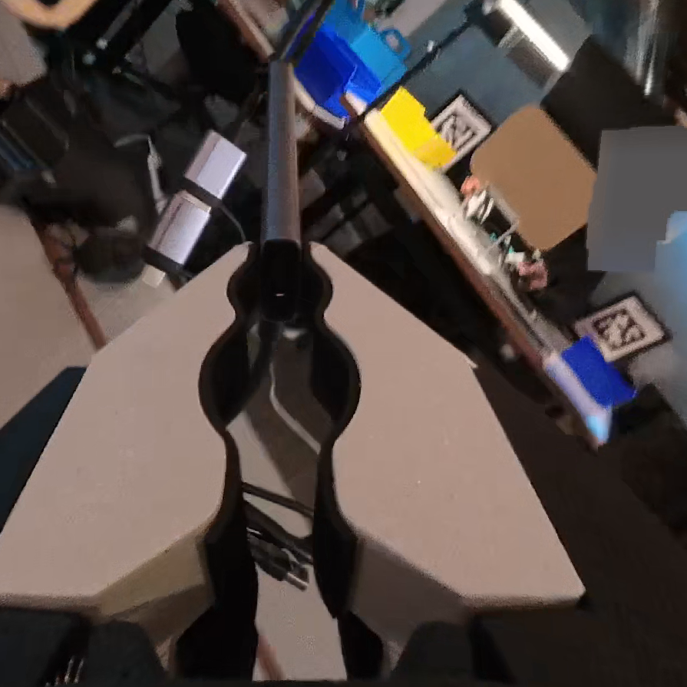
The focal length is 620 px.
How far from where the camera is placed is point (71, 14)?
1.919ft

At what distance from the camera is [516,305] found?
1.84m

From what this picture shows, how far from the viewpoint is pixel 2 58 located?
0.78m

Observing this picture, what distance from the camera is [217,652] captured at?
48.9 cm

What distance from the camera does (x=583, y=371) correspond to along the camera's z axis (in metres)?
1.89

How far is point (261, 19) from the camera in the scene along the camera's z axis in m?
2.16

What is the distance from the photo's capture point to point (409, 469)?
0.08 metres
